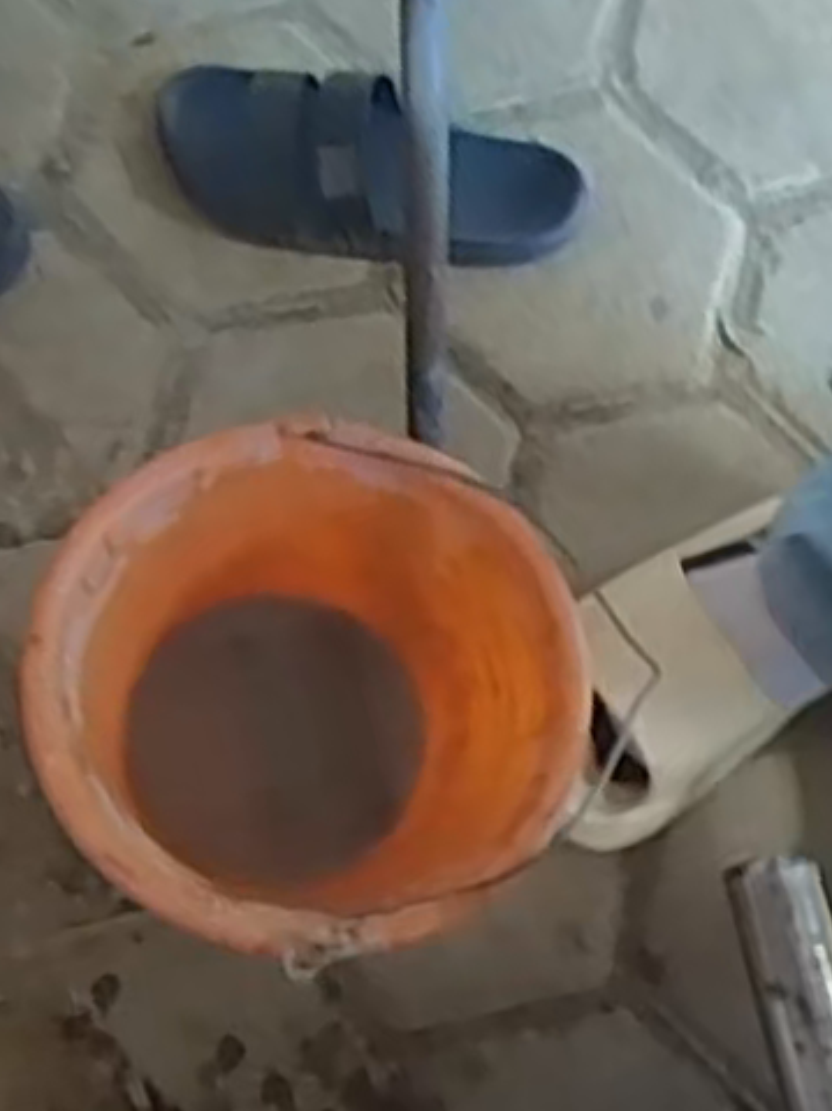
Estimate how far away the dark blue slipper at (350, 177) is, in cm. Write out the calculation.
Opposite edges: (158, 141), (585, 196)
Actual span parallel to the image plane ≈ 25.4 cm
Apparent span = sqrt((585 - 158)^2 + (196 - 141)^2) = 431 px
Focal length ≈ 1570 px
Distance from the camera = focal length * actual span / apparent span = 1570 * 25.4 / 431 = 92.5 cm
